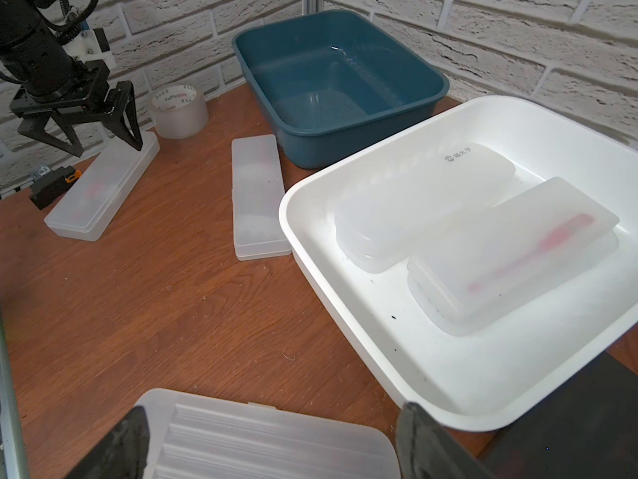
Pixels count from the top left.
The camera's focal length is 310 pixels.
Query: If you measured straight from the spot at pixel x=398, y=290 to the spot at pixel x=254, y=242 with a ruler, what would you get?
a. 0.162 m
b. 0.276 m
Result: a. 0.162 m
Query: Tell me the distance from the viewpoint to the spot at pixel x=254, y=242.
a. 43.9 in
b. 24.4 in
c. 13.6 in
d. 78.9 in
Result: c. 13.6 in
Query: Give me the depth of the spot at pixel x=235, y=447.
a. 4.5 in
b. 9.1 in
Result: b. 9.1 in
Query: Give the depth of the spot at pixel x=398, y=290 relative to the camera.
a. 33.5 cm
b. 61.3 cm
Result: a. 33.5 cm
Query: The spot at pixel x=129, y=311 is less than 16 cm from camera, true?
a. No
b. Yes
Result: a. No
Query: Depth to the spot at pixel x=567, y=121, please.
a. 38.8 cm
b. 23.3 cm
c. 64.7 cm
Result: a. 38.8 cm
